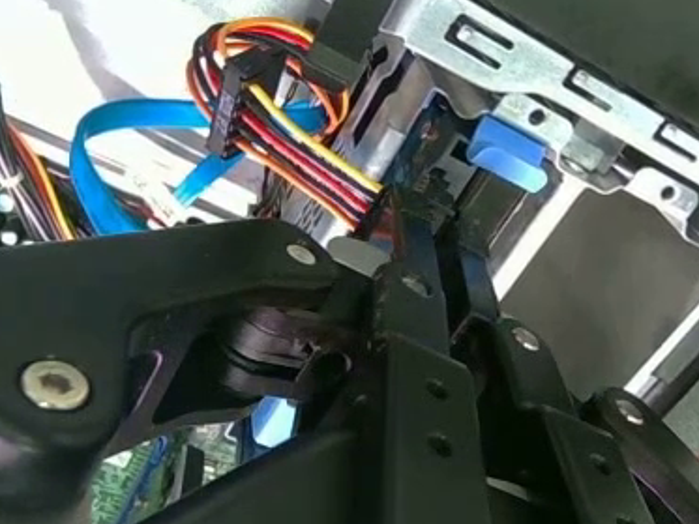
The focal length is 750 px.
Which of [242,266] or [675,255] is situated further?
[675,255]

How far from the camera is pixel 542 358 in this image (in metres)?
0.131

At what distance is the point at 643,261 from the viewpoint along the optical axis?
21.0 centimetres

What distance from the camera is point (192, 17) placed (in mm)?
294

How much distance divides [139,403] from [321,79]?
67mm

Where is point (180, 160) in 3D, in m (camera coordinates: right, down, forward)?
(-0.072, -0.044, 0.322)

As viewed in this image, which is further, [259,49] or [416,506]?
[259,49]

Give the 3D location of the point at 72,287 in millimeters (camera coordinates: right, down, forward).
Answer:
(-32, 3, 85)

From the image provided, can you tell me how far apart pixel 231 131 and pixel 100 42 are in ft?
0.543

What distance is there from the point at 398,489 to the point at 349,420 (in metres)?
0.021

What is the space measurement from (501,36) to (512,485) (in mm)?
78

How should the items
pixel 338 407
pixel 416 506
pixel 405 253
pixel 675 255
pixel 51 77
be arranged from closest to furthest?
pixel 416 506 < pixel 338 407 < pixel 405 253 < pixel 675 255 < pixel 51 77

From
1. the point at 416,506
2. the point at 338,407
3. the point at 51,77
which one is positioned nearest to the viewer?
the point at 416,506

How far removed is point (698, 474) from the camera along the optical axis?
0.365ft

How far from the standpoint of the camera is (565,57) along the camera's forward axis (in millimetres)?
133

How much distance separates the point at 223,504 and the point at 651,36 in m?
0.107

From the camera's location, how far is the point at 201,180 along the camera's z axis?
25.2 centimetres

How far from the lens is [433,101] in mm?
162

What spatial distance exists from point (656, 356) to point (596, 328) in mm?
44

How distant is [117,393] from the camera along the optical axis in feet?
0.246

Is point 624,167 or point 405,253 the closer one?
point 405,253

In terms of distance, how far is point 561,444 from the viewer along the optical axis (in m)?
0.096

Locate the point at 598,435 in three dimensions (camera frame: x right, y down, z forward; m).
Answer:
(0.035, 0.024, 0.102)
